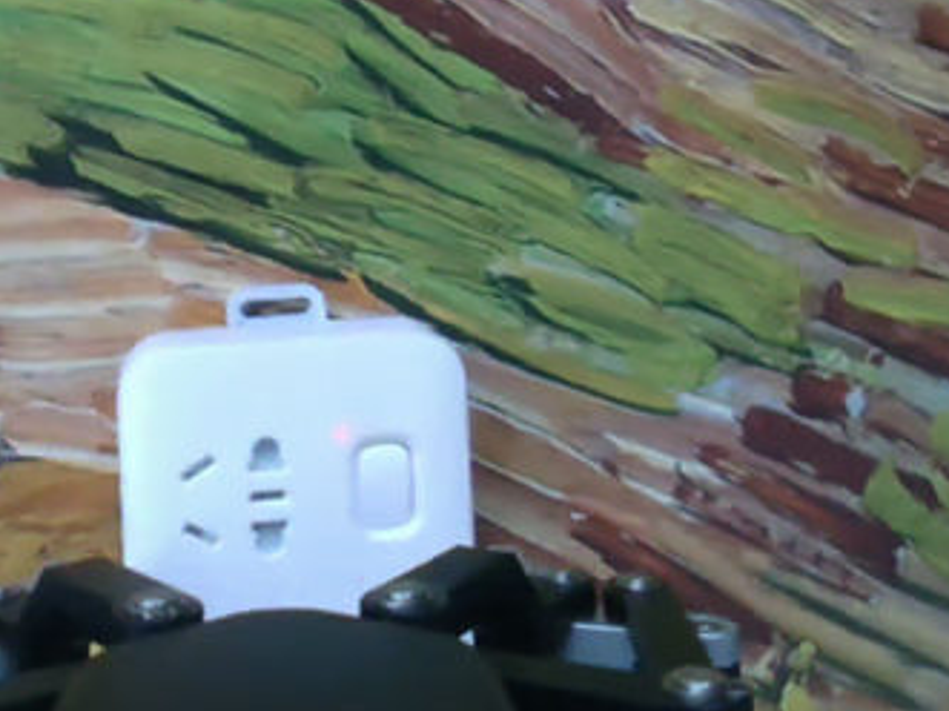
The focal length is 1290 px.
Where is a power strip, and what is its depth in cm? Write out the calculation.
Pixel: (291, 411)
Endpoints: (122, 457), (469, 443)
Span in pixels = sqrt((469 - 122)**2 + (457 - 443)**2) = 347 px
True span ~ 7.0 cm
Depth = focal length * true span / span in pixels = 1290 * 7.0 / 347 = 26.0 cm
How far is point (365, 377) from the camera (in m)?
0.261
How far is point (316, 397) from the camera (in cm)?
26.0
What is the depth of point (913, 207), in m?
0.308
